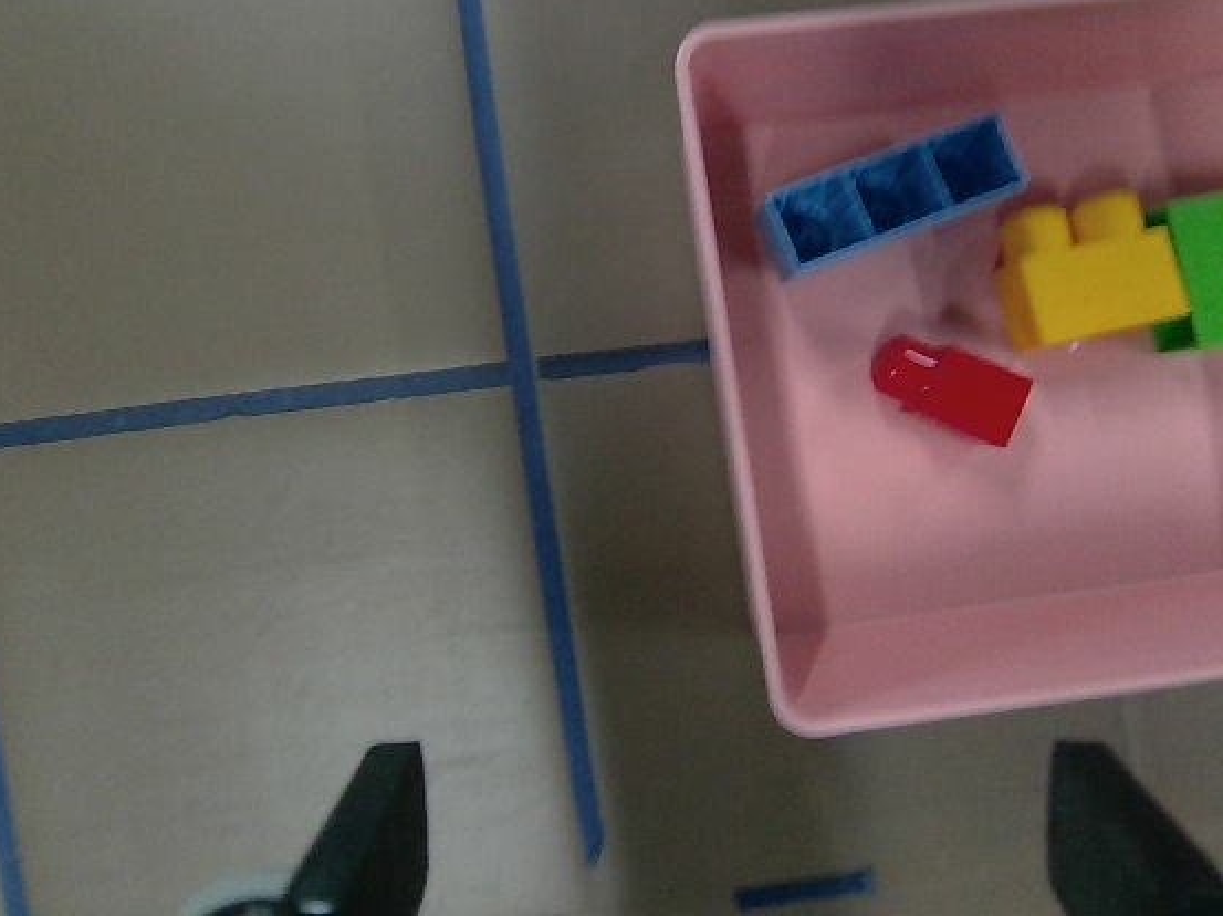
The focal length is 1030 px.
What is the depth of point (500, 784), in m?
0.432
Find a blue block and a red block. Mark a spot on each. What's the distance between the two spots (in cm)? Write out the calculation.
Blue block: at (848, 209), depth ≈ 40.2 cm
Red block: at (952, 386), depth ≈ 41.2 cm
Difference in the image plane ≈ 8.2 cm
Depth difference = 41.2 - 40.2 = 1.0 cm
Distance = sqrt(difference in the image plane^2 + depth difference^2) = sqrt(8.2^2 + 1.0^2) = 8.3 cm
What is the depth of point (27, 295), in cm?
42.4
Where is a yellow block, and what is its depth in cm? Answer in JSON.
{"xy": [1084, 275], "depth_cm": 41.3}
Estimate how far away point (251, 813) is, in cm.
42.7
